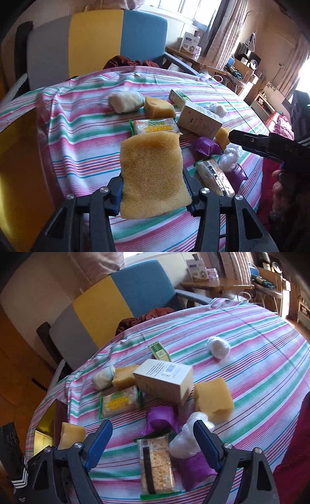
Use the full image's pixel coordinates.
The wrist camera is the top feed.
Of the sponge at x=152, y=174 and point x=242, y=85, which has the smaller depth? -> sponge at x=152, y=174
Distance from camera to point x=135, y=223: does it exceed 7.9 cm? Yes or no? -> Yes.
